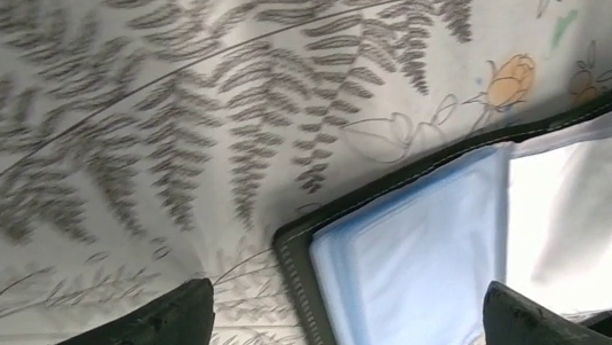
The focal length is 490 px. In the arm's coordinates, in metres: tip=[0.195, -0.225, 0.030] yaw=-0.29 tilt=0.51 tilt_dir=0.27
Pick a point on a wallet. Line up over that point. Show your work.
Wallet: pixel (343, 247)
Where the gripper would land: (332, 274)
Offset right in the image ≈ 0.003 m
Offset up in the image ≈ 0.009 m
Image right, in the arm's axes = (cos(yaw), sin(yaw)) = (cos(-0.29), sin(-0.29)) = (0.958, -0.286)
Image up, in the arm's axes = (-sin(yaw), cos(yaw)) = (0.286, 0.958)
Move = offset right · image right + offset up · image up = 0.003 · (0.958, -0.286) + 0.009 · (0.286, 0.958) = (0.005, 0.008) m
Target = tip + move = (0.195, -0.225) + (0.005, 0.008) = (0.200, -0.217) m
Length of the move = √(0.005² + 0.008²) = 0.009 m
Lined up to begin with (within 0.02 m)? 0.009 < 0.02, so yes
